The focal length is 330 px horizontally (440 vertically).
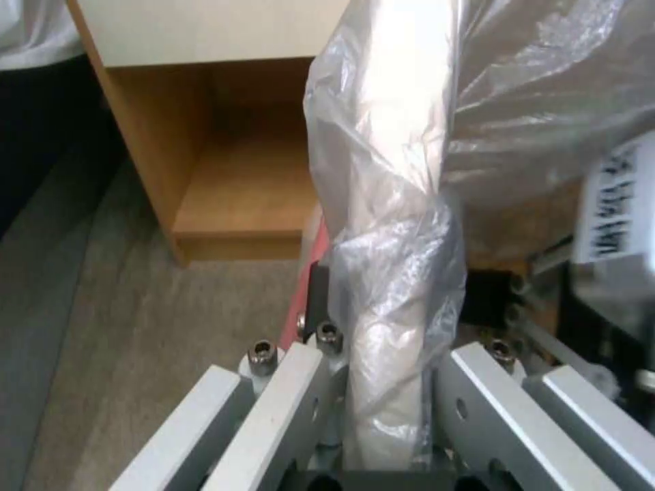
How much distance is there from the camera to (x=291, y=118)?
28.13 inches

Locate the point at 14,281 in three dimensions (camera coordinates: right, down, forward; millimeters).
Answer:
(-422, 36, 445)

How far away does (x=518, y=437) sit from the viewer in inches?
2.65

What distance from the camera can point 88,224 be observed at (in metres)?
0.64

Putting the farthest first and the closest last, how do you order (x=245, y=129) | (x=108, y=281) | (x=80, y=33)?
1. (x=245, y=129)
2. (x=108, y=281)
3. (x=80, y=33)

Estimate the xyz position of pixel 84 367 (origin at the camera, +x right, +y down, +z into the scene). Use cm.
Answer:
(-37.1, 13.9, 50.6)

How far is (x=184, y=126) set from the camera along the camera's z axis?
1.959 feet

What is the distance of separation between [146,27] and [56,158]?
205 millimetres

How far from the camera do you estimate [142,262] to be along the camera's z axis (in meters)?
0.60

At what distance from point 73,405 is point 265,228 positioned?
13.25 inches

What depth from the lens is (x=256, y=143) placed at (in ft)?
2.23

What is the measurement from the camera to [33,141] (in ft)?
1.33

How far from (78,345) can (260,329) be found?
11.57 inches

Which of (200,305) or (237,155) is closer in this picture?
(200,305)

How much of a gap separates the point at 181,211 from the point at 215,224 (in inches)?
2.85

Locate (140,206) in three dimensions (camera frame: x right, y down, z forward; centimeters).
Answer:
(-38.2, -6.1, 67.9)

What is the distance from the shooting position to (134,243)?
629mm

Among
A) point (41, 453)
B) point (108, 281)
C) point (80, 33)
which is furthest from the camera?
point (108, 281)

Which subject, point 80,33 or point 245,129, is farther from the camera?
point 245,129

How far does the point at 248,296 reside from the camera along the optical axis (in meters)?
0.55

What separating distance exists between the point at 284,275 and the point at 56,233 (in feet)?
1.25

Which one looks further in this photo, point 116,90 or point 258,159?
point 258,159

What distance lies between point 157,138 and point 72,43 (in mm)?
132
